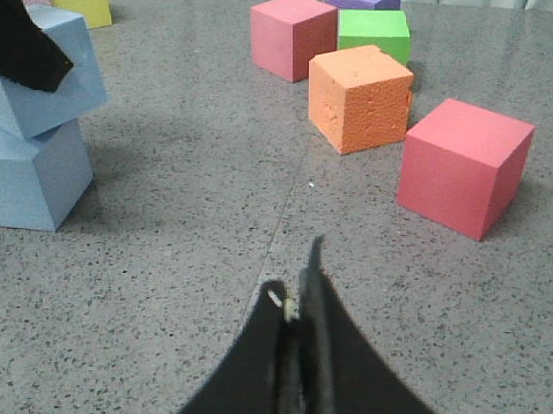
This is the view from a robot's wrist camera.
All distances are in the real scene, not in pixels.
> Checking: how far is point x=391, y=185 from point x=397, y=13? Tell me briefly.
That's roughly 19.8 cm.
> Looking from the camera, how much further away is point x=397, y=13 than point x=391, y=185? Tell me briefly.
Point x=397, y=13 sits 10.4 cm further back.
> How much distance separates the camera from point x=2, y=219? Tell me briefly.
38.8 cm from the camera.
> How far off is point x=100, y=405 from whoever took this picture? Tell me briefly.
Point x=100, y=405 sits about 29.1 cm away.
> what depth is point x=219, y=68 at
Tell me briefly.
Close to 57.2 cm.
